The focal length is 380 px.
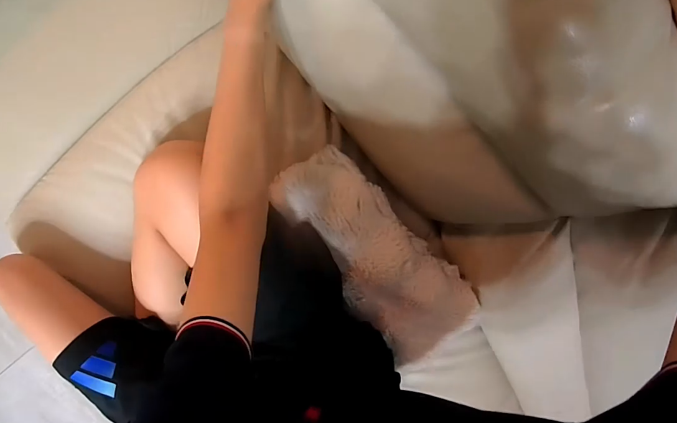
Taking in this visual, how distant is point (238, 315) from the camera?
33.7cm

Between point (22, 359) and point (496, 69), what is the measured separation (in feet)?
4.684

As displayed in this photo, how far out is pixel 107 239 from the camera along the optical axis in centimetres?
49.7

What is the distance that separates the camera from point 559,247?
0.486 meters

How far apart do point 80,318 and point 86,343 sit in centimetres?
3.7

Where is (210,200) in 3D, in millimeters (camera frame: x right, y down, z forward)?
(-131, -11, 379)

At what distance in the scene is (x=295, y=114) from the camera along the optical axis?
55.2 cm

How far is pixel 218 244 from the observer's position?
0.362 metres

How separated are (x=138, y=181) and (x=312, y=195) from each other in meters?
0.231

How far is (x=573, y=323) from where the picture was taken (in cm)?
51.0

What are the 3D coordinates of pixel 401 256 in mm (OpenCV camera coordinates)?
(90, 64, 535)

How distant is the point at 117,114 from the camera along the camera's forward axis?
479 mm

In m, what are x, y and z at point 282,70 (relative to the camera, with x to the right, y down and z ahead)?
(-0.077, -0.206, 0.531)

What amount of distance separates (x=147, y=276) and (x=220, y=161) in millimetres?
224

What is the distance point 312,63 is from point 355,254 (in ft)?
0.863

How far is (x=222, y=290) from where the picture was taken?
13.36 inches

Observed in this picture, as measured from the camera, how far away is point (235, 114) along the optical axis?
384 millimetres
